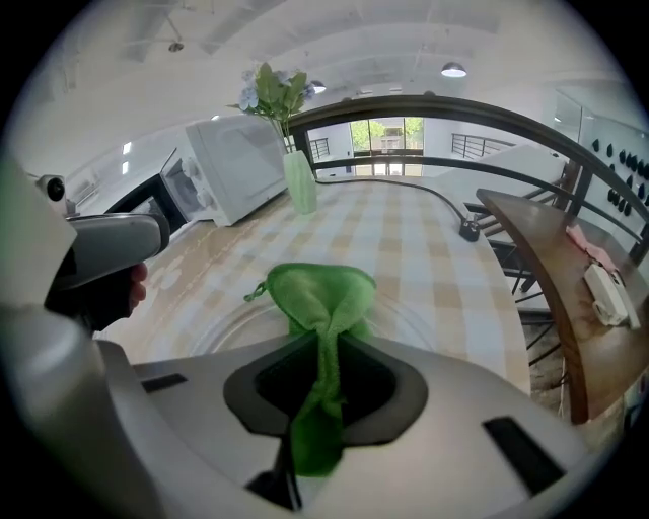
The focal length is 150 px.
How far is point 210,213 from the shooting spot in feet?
1.082

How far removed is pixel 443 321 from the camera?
112 millimetres

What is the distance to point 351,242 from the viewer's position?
221 mm

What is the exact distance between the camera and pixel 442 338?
0.103 m

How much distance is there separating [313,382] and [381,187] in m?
0.428

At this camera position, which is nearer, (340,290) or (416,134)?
(340,290)

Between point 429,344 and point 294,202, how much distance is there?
0.319m

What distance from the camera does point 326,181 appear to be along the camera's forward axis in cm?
48.5

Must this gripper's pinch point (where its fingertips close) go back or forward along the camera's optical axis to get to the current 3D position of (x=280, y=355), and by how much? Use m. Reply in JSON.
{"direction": "back", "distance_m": 0.035}

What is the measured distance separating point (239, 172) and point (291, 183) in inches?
6.07

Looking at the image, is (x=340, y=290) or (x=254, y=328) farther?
(x=254, y=328)

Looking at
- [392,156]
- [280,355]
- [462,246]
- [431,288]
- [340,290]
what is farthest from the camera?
[392,156]

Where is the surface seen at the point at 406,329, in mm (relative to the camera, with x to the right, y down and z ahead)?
(69, 62, 117)

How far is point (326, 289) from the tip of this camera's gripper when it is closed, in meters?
0.032

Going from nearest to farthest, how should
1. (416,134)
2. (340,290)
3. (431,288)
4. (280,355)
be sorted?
1. (280,355)
2. (340,290)
3. (431,288)
4. (416,134)

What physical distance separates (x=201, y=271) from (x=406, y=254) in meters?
0.347

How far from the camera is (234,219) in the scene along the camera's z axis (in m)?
0.332

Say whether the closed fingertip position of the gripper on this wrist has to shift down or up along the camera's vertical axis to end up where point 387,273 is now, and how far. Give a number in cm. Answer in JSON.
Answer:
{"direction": "up", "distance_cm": 3.6}

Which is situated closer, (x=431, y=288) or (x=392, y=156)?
(x=431, y=288)

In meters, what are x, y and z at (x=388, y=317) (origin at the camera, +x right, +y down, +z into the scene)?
(0.057, 0.054, 0.129)

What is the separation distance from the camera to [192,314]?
0.169m

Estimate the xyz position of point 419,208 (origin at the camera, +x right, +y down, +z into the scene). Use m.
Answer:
(0.180, -0.097, 0.264)

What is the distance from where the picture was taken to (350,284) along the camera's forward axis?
117 millimetres

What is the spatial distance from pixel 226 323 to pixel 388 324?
0.573 feet

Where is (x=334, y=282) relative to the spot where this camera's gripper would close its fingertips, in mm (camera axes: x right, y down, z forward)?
(13, -34, 13)

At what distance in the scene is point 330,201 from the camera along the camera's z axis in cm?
35.5

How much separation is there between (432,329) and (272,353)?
0.127 meters
